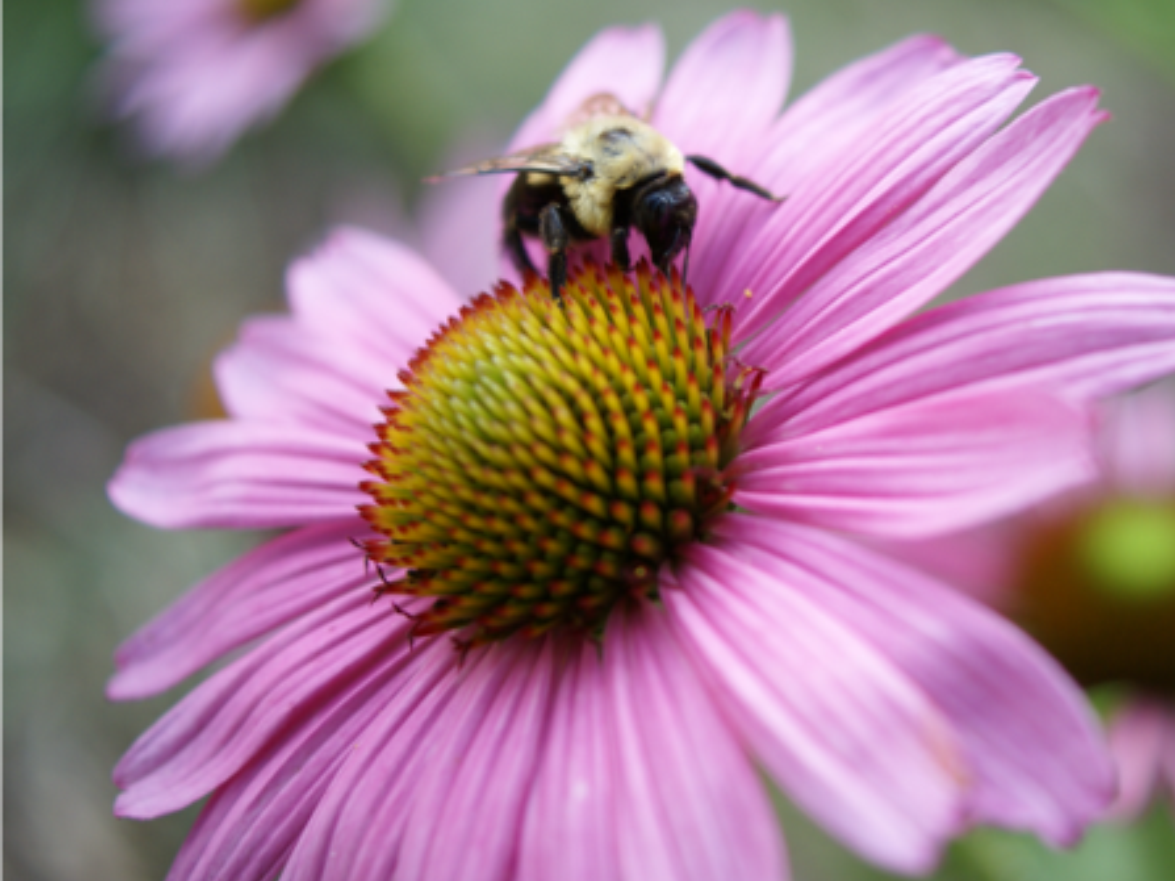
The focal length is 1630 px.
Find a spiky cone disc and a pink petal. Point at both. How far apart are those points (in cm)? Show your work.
Spiky cone disc: pixel (553, 453), depth ≈ 10.9 cm
Pink petal: pixel (1013, 348), depth ≈ 9.5 cm
Difference across the image ≈ 2.8 cm
Depth difference = 10.9 - 9.5 = 1.4 cm
Total distance = √(difference across the image² + depth difference²) = √(2.8² + 1.4²) = 3.1 cm
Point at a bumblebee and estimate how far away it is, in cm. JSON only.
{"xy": [600, 190], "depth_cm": 11.9}
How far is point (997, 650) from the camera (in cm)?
8.8
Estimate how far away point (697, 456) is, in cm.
10.8
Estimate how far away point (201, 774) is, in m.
0.11
